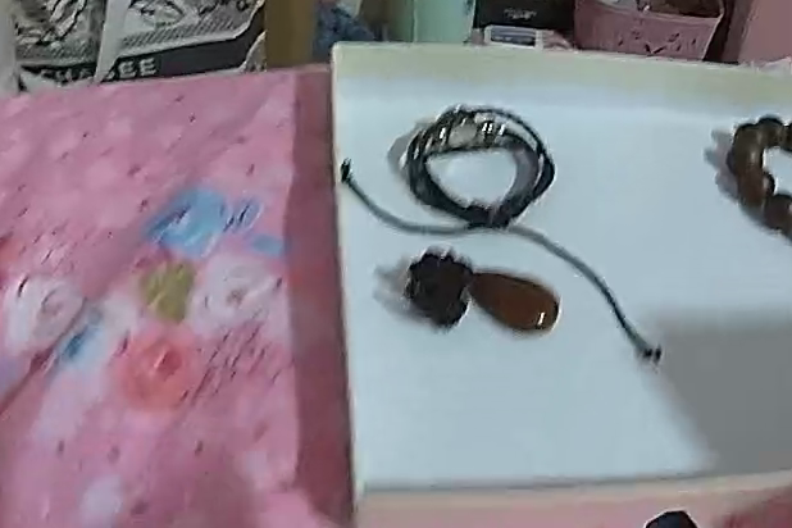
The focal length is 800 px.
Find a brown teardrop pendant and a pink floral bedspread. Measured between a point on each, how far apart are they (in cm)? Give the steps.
Brown teardrop pendant: at (524, 305), depth ≈ 29.5 cm
Pink floral bedspread: at (54, 323), depth ≈ 28.8 cm
Offset across the image ≈ 17.8 cm
Depth offset = 29.5 - 28.8 = 0.7 cm
Straight-line distance = √(offset across the image² + depth offset²) = √(17.8² + 0.7²) = 17.8 cm
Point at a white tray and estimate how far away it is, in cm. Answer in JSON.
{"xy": [482, 427], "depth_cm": 27.1}
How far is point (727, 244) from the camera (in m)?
0.329
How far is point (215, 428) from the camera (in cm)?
26.6
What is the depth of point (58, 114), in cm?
38.8
